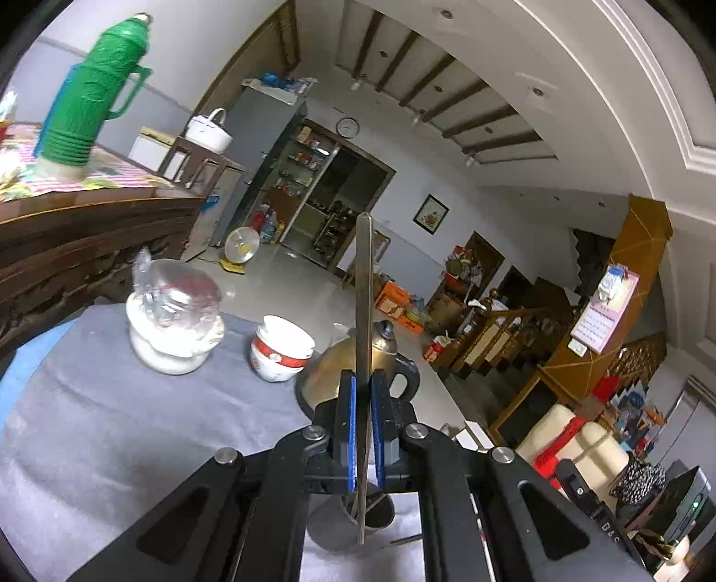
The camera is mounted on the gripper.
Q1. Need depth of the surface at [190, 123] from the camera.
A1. 1304mm.

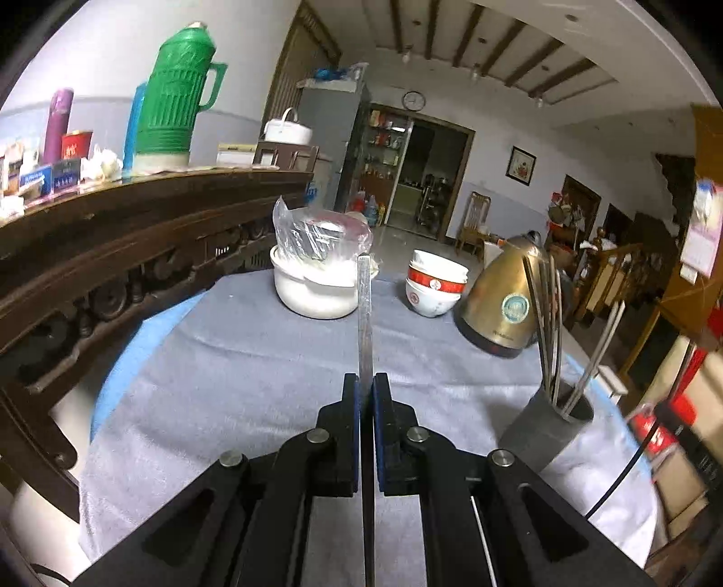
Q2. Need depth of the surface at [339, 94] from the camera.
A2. 2148mm.

